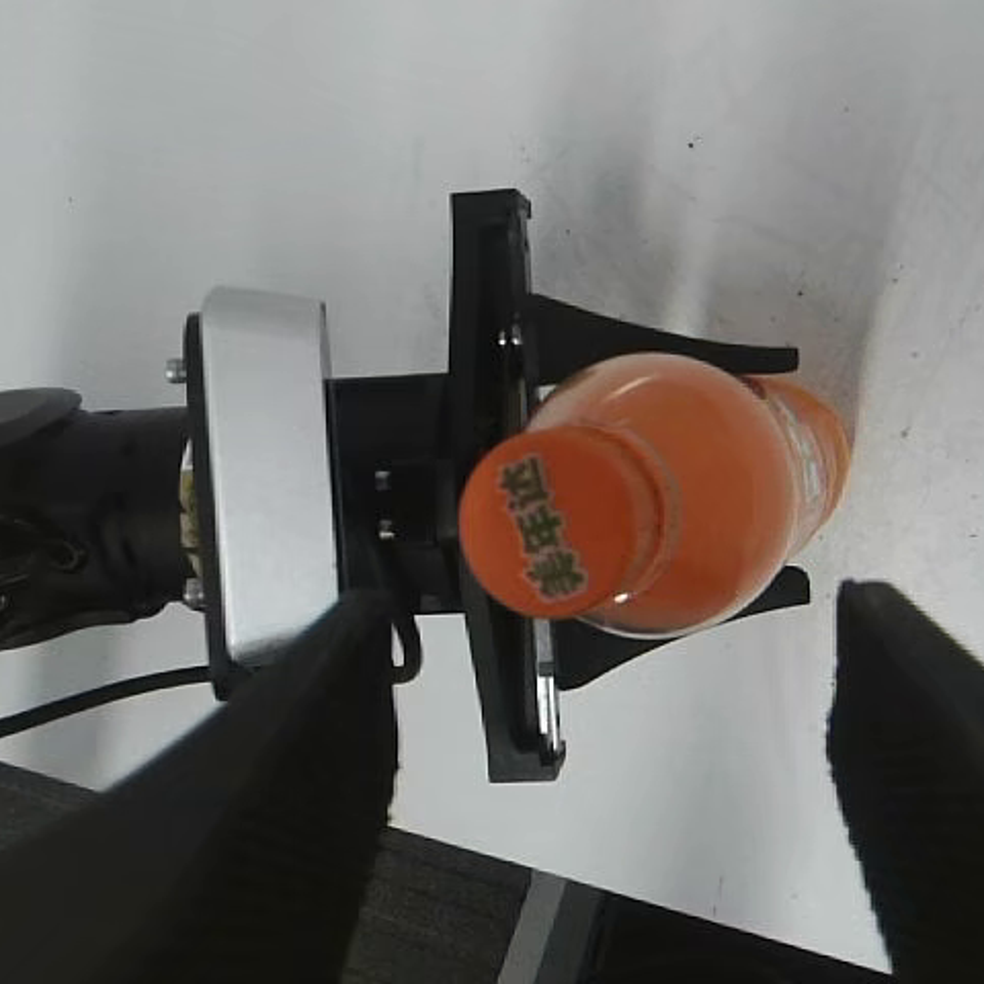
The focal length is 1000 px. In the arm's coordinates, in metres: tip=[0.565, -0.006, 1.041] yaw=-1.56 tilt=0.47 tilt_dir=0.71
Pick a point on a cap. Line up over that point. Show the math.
Cap: at (560, 521)
Where the gripper would land: (709, 580)
Error right in the picture ≈ -0.016 m
Error up in the picture ≈ 0.013 m
Picture right, in the arm's axes = (cos(yaw), sin(yaw)) = (cos(-1.56), sin(-1.56)) = (0.011, -1.000)
Picture up, in the arm's axes = (-sin(yaw), cos(yaw)) = (1.000, 0.011)
Move = error right × picture right + error up × picture up = -0.016 × (0.011, -1.000) + 0.013 × (1.000, 0.011) = (0.013, 0.016) m
Target = tip + move = (0.565, -0.006) + (0.013, 0.016) = (0.578, 0.010) m
Distance to move = √(0.013² + 0.016²) = 0.021 m
Lined up before the move (within 0.02 m)? 0.021 ≥ 0.02, so no
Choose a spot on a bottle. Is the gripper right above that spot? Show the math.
Bottle: at (650, 501)
Where the gripper would land: (709, 580)
Error right in the picture ≈ -0.005 m
Error up in the picture ≈ 0.015 m
Picture right, in the arm's axes = (cos(yaw), sin(yaw)) = (cos(-1.56), sin(-1.56)) = (0.011, -1.000)
Picture up, in the arm's axes = (-sin(yaw), cos(yaw)) = (1.000, 0.011)
Move = error right × picture right + error up × picture up = -0.005 × (0.011, -1.000) + 0.015 × (1.000, 0.011) = (0.015, 0.005) m
Target = tip + move = (0.565, -0.006) + (0.015, 0.005) = (0.580, -0.001) m
Distance to move = √(0.015² + 0.005²) = 0.016 m
Lined up (within 0.02 m)? 0.016 < 0.02, so yes
